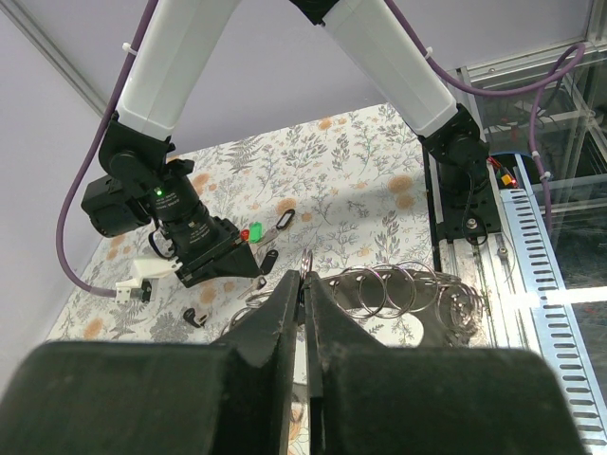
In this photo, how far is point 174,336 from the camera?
57.6 cm

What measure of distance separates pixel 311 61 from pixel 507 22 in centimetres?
36.5

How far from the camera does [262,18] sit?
698 millimetres

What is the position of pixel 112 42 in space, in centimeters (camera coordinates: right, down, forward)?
(-40.6, -40.1, 76.5)

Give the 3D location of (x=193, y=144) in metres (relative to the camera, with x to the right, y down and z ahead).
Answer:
(-0.295, -0.230, 0.960)

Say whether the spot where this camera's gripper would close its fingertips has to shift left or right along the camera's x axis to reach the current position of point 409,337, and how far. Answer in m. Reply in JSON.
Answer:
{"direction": "right", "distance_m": 0.127}

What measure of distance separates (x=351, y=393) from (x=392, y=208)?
558 millimetres

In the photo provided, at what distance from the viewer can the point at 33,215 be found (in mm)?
720

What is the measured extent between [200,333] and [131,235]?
0.349 m

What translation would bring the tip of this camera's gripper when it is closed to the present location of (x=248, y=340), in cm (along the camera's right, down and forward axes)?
(-0.9, 0.5, -7.0)

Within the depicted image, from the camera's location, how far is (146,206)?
0.430 meters

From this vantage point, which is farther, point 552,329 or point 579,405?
point 552,329

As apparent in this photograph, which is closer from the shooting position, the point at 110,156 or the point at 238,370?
the point at 238,370

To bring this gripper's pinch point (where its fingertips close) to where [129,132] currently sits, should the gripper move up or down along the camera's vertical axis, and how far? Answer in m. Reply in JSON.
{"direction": "up", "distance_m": 0.117}

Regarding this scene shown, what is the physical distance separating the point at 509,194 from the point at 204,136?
28.09 inches

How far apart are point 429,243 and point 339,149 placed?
28.6 cm

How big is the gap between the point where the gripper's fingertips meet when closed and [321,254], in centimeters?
42.1

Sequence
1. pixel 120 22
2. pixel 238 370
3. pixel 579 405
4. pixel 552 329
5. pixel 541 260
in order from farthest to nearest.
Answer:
pixel 120 22, pixel 541 260, pixel 552 329, pixel 579 405, pixel 238 370

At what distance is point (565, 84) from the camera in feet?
2.131

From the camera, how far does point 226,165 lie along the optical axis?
32.28 inches

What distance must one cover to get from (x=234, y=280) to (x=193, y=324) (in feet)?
0.304

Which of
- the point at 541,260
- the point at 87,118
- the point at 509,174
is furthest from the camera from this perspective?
the point at 87,118

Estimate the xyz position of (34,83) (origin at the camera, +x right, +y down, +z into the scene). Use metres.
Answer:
(-0.562, -0.309, 0.755)

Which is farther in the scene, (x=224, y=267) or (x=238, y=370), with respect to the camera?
(x=224, y=267)

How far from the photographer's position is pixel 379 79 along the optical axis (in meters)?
0.376

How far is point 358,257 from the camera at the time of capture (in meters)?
0.539

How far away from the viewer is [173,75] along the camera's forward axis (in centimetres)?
33.4
